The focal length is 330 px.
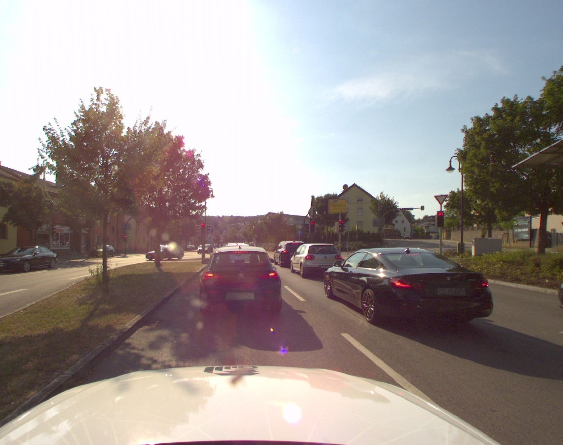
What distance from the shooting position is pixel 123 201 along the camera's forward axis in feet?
27.1

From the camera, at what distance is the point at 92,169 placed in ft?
24.0

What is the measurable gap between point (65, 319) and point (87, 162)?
3525 millimetres

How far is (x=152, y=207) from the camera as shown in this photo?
736 inches

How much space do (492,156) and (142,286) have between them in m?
16.6

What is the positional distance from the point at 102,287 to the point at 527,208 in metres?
19.3

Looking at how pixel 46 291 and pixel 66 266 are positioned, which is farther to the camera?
pixel 66 266

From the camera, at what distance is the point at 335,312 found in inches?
282

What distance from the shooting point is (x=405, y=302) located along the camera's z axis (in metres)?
5.61

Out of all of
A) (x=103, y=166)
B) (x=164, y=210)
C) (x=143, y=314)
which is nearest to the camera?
(x=143, y=314)

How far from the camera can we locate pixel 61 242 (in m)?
35.0

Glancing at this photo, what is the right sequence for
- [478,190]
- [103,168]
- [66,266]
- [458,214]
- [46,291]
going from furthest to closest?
[458,214] > [66,266] > [478,190] > [46,291] > [103,168]

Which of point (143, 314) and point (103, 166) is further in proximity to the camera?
point (103, 166)

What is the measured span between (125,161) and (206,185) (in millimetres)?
11358

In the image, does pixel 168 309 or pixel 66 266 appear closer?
pixel 168 309

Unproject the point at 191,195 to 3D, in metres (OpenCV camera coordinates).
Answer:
(-5.30, -1.55, 18.36)

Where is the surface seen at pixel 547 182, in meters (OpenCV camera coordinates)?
(11.41, -1.68, 16.88)

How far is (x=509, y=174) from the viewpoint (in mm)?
15427

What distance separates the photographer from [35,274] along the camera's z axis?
15.2 meters

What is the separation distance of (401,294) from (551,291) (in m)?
7.24

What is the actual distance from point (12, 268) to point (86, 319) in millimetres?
15629

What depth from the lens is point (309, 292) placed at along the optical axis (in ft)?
33.2

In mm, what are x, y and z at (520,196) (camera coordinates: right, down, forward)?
(10789, -1136, 17545)
